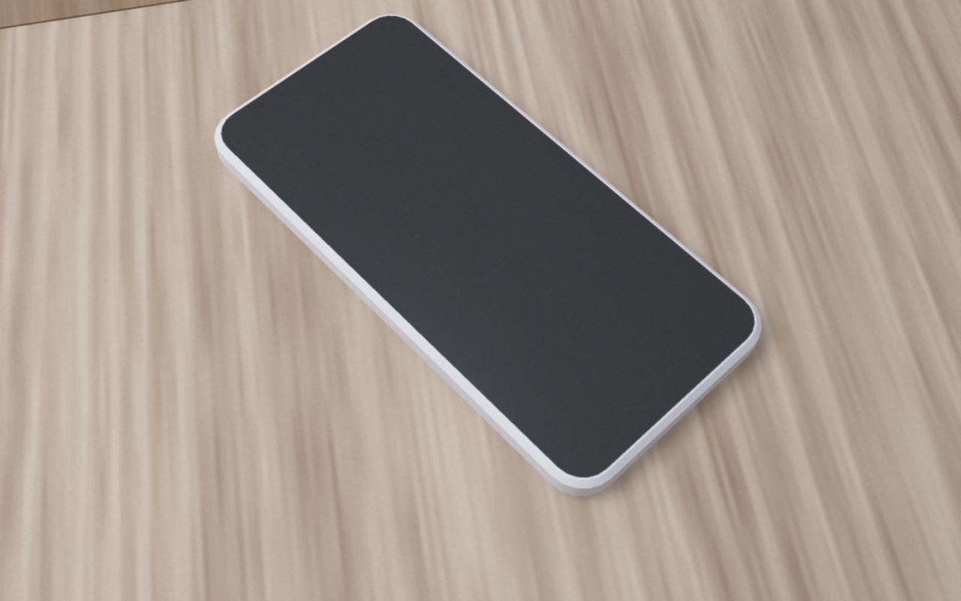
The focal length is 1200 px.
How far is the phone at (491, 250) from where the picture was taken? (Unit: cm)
~31.0 centimeters
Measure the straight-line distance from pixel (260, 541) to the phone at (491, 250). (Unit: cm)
~9.3 centimeters
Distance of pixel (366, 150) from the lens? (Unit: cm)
~32.5 centimeters
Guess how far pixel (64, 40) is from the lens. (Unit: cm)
~35.4 centimeters
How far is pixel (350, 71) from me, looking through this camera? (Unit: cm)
~33.9 centimeters
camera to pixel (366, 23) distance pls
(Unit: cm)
~34.9 centimeters
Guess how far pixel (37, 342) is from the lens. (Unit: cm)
~30.4 centimeters
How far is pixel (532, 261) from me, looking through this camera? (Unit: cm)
~30.9 centimeters
